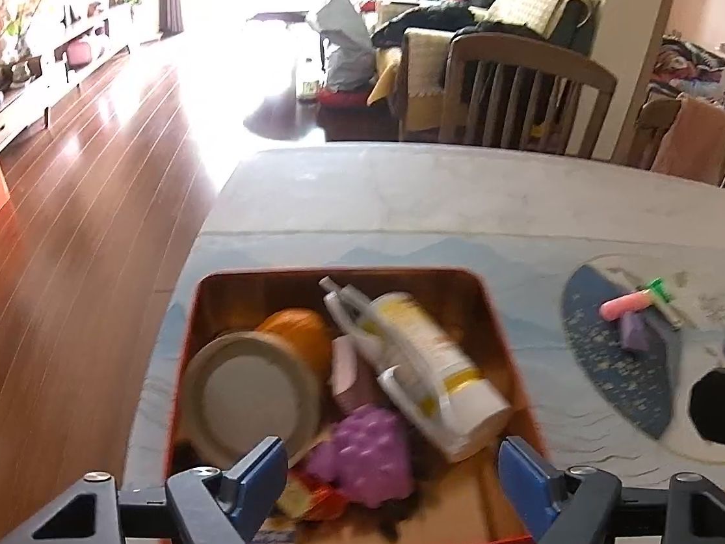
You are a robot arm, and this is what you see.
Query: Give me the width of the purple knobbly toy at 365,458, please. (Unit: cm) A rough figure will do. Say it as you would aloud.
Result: five centimetres
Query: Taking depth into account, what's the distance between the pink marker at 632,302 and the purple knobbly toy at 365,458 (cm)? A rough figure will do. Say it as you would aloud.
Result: twenty-eight centimetres
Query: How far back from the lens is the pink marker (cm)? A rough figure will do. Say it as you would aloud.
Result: thirty-nine centimetres
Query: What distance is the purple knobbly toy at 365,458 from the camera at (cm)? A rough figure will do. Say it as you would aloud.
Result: twenty-three centimetres
